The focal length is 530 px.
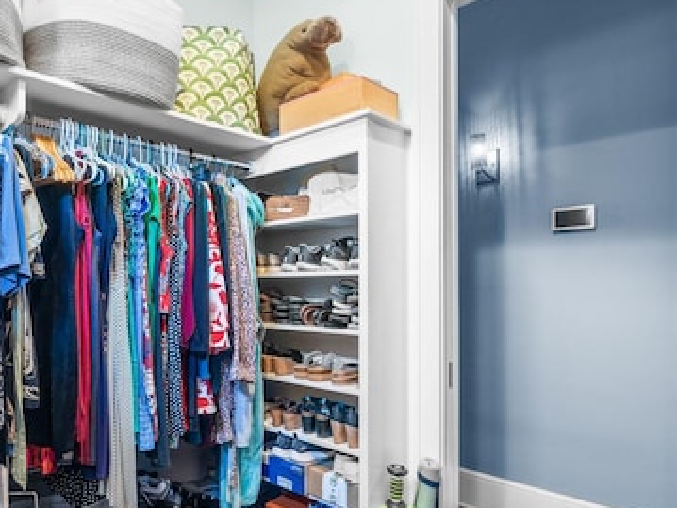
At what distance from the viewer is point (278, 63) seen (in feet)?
6.94

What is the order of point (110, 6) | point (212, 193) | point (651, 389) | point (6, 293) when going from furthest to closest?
point (651, 389) → point (212, 193) → point (110, 6) → point (6, 293)

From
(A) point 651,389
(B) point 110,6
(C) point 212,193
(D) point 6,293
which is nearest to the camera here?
(D) point 6,293

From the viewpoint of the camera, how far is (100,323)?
4.51 feet

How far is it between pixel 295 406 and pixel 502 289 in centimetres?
130

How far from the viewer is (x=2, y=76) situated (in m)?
1.32

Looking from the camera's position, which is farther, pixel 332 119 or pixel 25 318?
pixel 332 119

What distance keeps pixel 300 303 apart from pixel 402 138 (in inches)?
28.3

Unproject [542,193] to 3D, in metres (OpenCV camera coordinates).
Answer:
(0.92, -0.27, 2.76)

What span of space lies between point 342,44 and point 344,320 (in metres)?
1.15

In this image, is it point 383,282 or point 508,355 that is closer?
point 383,282

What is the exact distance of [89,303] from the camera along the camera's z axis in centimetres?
136

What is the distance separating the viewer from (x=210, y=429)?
5.84 ft

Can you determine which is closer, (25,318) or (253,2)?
(25,318)

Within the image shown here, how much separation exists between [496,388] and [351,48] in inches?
70.6

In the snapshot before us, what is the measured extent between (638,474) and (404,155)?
66.4 inches

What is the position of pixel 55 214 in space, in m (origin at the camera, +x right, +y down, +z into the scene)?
(-0.78, -0.11, 1.35)

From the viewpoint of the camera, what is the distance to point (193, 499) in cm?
191

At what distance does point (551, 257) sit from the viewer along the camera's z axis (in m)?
2.72

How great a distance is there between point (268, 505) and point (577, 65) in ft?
7.76

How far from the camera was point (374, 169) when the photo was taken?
1834mm

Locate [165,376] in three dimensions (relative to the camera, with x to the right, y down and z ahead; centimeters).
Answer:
(-54, 38, 155)

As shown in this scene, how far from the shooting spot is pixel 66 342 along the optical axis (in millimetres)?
1291
